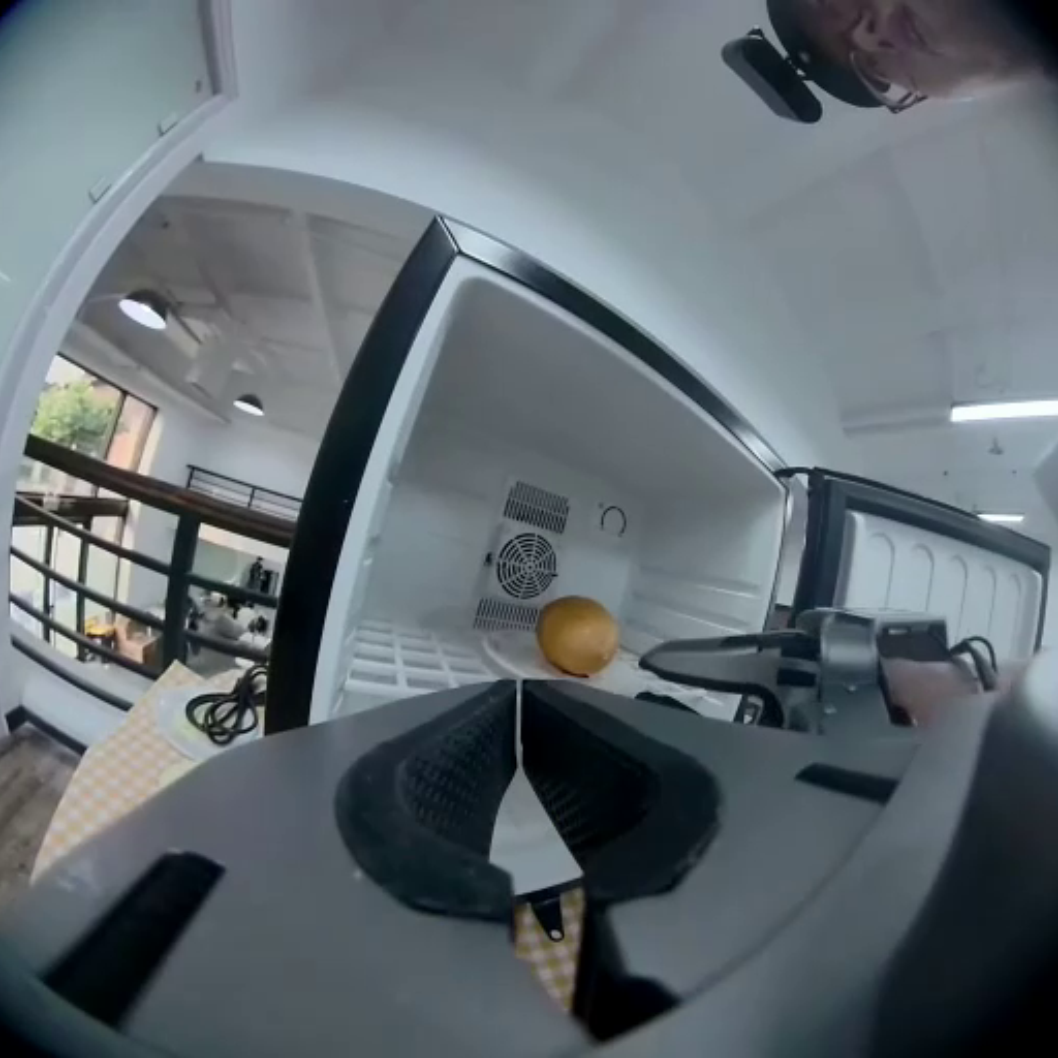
Which is nearer to the camera, would you say: the small fridge or the food? the food
Does the food measure wider than 20cm across? Write 1 for yes and 0 for no. 0
Please give distance of the food @ column 577, row 629 from the small fridge @ column 517, row 453. ~22.3cm
